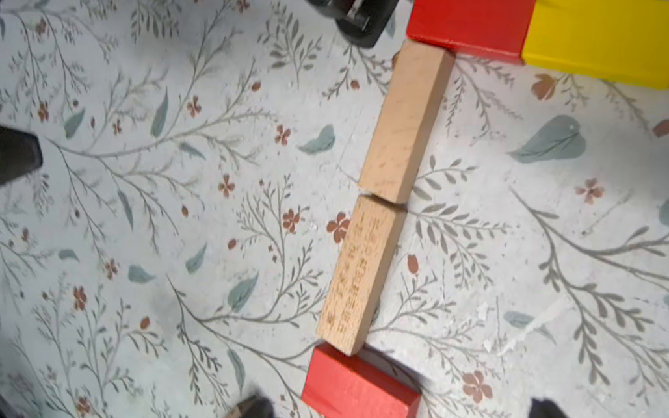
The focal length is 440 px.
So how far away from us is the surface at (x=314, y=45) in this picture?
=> 26.5 centimeters.
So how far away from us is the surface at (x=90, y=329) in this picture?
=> 38.6 centimeters.
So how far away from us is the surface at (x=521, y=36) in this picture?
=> 18.2 centimeters.
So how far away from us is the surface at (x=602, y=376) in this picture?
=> 17.7 centimeters.
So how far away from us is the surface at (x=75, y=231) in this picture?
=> 40.0 centimeters.
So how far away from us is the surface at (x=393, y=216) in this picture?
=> 22.0 centimeters.
